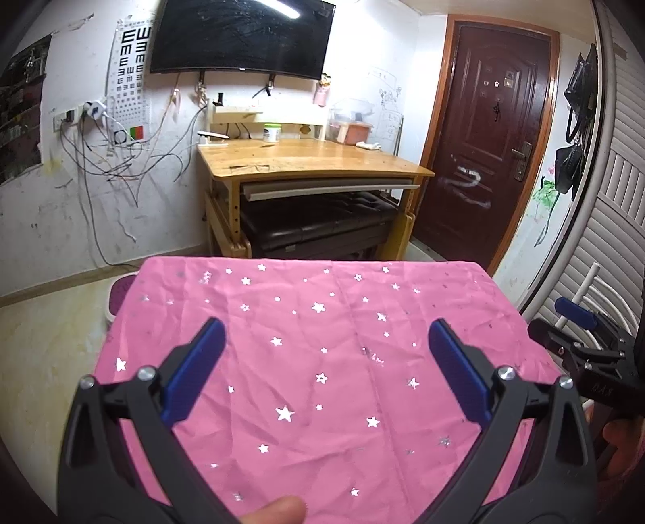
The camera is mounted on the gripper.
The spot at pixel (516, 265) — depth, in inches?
About 51.3 inches.
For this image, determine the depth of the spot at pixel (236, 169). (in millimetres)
About 720 millimetres.
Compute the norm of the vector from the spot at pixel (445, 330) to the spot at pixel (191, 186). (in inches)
About 56.7 inches.
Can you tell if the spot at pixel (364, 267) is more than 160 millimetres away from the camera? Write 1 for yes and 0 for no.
1
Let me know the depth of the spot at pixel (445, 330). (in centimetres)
About 9.6 centimetres.
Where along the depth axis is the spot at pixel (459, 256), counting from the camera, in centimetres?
About 174.0 centimetres.
